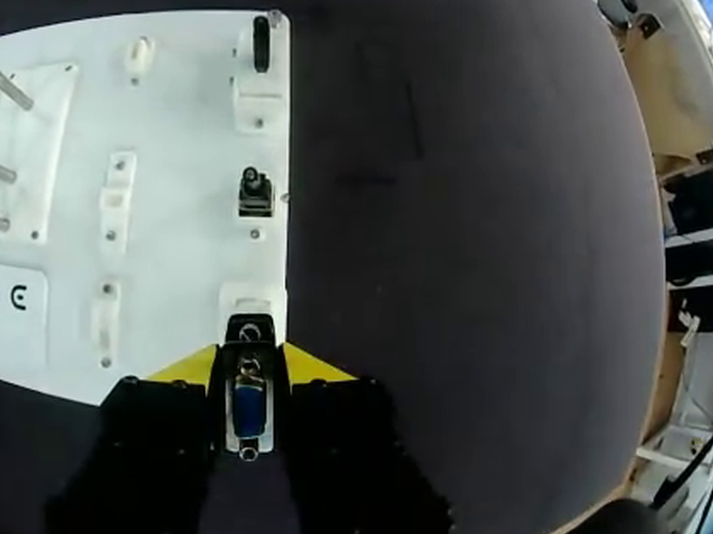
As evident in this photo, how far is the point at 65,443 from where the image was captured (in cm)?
15.0

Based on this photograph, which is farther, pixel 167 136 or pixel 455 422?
pixel 455 422

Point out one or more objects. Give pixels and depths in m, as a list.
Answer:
- black socket (253, 192): 0.161 m
- USB connector (247, 409): 0.098 m
- white holder (260, 109): 0.170 m

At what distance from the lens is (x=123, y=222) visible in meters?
0.159

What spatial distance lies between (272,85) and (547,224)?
0.221m

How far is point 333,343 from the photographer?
0.201m

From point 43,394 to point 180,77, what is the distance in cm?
21.7

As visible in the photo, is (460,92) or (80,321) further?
(460,92)

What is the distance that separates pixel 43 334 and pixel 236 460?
0.444 ft

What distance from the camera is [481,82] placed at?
24.1cm

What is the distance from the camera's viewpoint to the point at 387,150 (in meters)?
0.214

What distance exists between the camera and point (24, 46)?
134 millimetres

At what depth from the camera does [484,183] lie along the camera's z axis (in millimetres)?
235

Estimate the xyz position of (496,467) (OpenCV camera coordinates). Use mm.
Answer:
(120, 158, 238)

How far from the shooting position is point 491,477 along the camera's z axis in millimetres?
236

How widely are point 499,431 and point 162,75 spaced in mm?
334

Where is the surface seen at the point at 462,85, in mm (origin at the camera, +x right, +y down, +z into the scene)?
(86, -128, 235)
